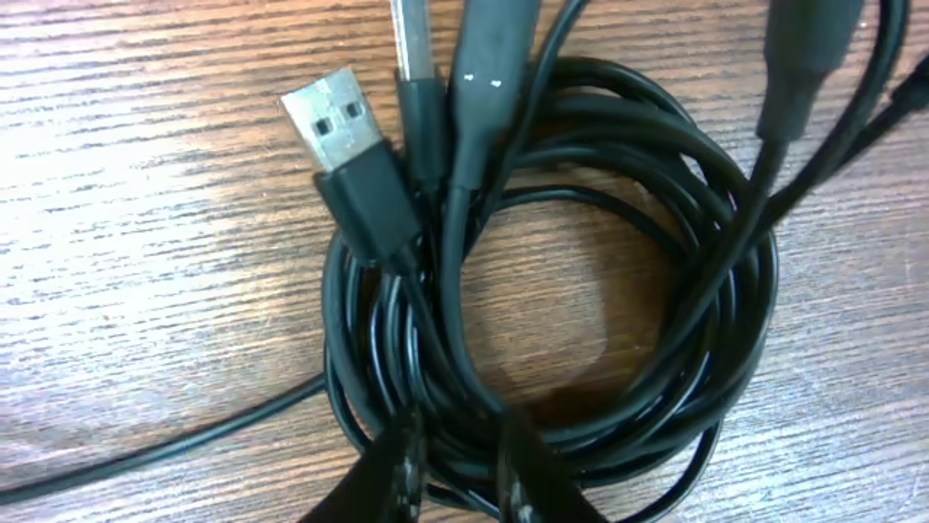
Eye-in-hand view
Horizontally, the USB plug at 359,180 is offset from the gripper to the left.
